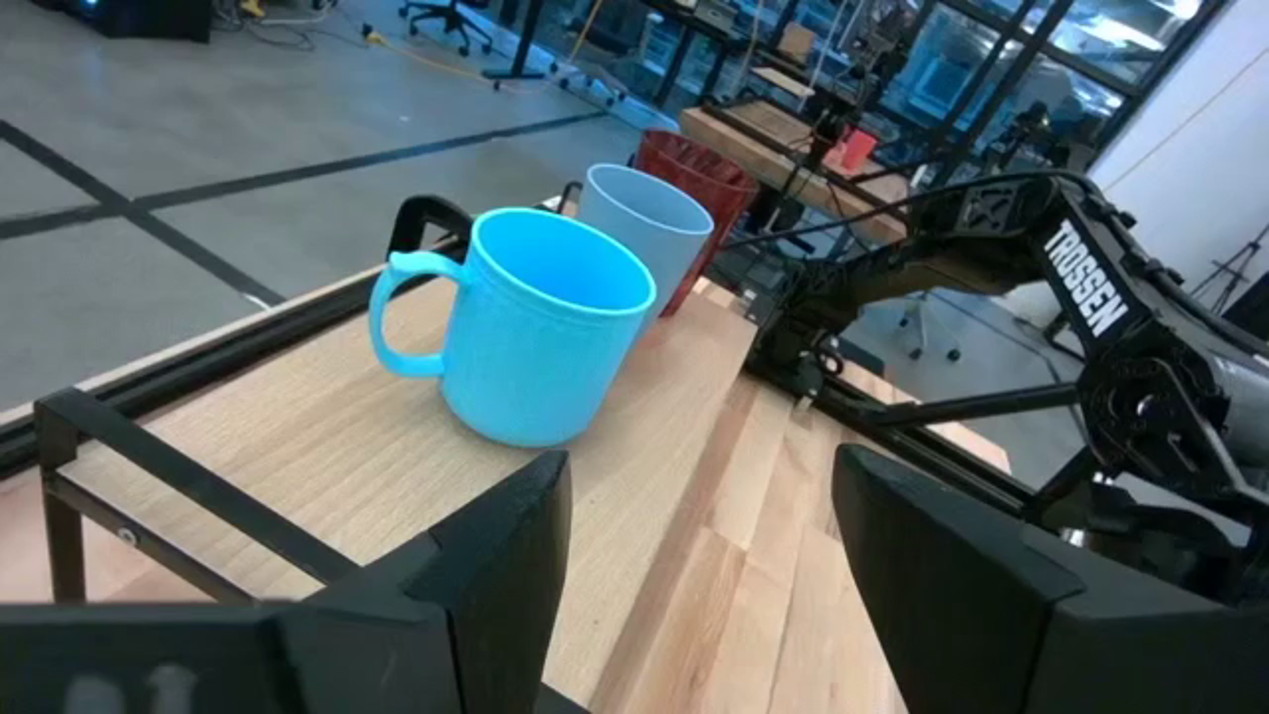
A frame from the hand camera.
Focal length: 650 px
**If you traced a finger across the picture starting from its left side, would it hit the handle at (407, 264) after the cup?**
No

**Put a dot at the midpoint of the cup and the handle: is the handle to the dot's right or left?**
Left

